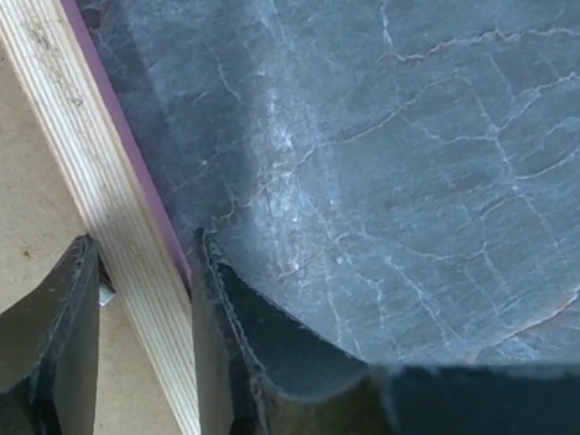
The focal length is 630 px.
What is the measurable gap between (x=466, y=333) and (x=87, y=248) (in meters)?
0.10

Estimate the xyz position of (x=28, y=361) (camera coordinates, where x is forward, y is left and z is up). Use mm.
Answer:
(73, 32, -18)

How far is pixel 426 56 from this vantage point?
158mm

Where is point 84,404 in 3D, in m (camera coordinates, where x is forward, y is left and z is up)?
(0.102, 0.034, -0.031)

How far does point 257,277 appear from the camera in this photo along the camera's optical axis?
168 millimetres

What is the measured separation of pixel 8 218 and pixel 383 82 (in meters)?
0.10

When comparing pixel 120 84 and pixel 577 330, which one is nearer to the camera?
pixel 120 84

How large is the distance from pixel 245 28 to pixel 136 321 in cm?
7.9

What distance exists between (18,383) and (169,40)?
0.10m

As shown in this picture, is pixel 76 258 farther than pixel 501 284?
No

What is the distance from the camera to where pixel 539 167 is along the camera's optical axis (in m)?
0.17

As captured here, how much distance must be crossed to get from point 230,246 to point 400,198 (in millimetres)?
44

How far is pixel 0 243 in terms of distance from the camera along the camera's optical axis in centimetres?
15.1

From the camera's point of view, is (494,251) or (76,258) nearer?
(76,258)

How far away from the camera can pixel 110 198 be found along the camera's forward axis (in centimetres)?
14.8

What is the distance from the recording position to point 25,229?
0.15m

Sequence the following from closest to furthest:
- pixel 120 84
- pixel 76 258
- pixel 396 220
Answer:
pixel 76 258 < pixel 120 84 < pixel 396 220

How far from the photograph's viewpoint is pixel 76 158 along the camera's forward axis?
0.476ft

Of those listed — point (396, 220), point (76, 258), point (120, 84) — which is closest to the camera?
point (76, 258)

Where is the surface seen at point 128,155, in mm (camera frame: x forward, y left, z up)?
(145, 38, 14)

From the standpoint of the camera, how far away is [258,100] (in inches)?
6.09

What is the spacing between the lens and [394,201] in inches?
6.61

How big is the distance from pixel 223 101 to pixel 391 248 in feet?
0.19
